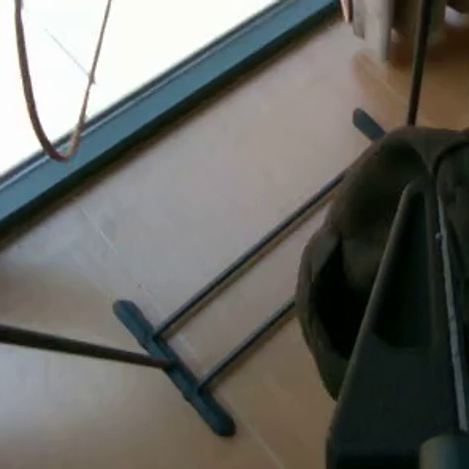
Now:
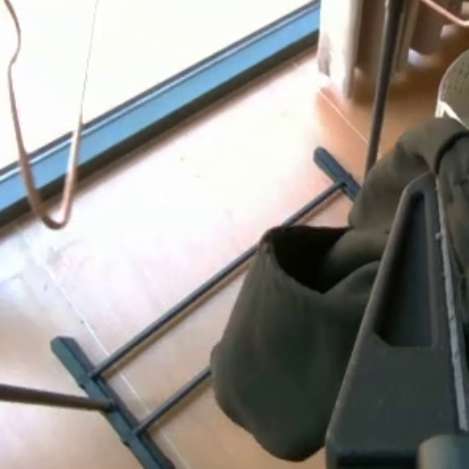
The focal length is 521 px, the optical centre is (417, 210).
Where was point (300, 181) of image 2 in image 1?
[339, 143]
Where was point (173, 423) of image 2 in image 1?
[230, 380]
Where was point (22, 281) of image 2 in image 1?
[82, 249]
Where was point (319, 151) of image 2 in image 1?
[358, 113]
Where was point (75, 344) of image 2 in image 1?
[134, 307]
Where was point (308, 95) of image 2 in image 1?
[345, 59]
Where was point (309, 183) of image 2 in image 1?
[349, 144]
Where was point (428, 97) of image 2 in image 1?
[466, 57]
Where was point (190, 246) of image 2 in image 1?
[237, 211]
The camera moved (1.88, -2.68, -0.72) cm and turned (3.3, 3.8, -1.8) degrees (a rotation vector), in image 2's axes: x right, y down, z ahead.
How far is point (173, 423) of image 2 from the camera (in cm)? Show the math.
Match in image 1: (230, 380)
Lens distortion: small
With the camera's turn undone = (230, 380) rotated by (-3.3, -3.8, 1.8) degrees = (179, 412)
Disparity in y = 412 - 423 = -11 px
Pixels from centre = 412 - 210 = 202 px
Depth = (focal length × move down - pixels from centre × move ahead) / disparity = (521 × (-2.68) - 202 × (-0.72)) / (-11) = (-1396.28 - (-145.44)) / (-11) = -1250.84 / (-11) = 113.7 cm
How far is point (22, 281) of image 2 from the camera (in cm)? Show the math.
Match in image 1: (82, 249)
Lens distortion: too large to triangulate
Depth ≈ 118.1 cm
